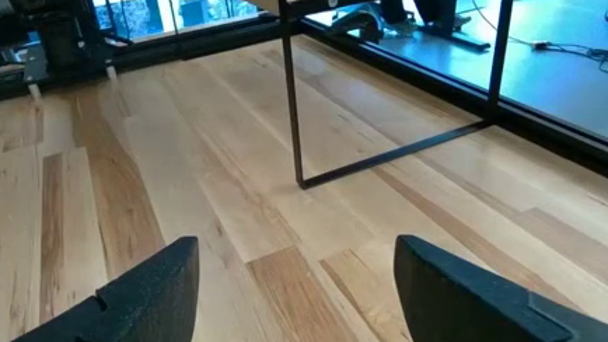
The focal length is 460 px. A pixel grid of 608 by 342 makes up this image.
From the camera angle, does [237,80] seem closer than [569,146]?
No

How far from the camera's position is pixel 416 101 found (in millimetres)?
506

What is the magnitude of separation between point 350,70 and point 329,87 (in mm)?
62

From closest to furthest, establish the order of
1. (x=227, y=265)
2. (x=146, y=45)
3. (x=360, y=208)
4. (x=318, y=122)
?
1. (x=227, y=265)
2. (x=360, y=208)
3. (x=318, y=122)
4. (x=146, y=45)

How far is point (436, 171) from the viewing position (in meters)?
0.386

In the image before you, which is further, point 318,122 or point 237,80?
point 237,80

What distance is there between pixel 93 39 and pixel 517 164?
590mm

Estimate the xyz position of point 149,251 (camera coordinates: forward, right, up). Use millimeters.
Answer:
(318, -112, -58)

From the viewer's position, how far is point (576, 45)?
2.596 metres

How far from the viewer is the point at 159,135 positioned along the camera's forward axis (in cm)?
47.6

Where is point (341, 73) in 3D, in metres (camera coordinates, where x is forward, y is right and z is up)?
(0.593, 0.046, 0.125)

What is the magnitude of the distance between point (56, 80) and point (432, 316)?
659 mm

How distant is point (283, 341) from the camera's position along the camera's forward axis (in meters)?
0.250

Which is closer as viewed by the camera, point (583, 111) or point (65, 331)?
point (65, 331)

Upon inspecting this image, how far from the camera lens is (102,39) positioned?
26.07 inches

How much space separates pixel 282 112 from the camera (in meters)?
0.504

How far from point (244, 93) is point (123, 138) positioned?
15.9cm

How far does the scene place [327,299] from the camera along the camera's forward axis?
27.5 centimetres

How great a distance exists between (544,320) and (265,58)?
0.633 metres

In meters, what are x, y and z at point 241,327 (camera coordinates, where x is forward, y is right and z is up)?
(0.259, -0.036, -0.090)

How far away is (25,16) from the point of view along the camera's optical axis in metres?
0.567

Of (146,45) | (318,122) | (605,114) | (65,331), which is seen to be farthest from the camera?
(605,114)

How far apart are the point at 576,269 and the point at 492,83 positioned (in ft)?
0.662
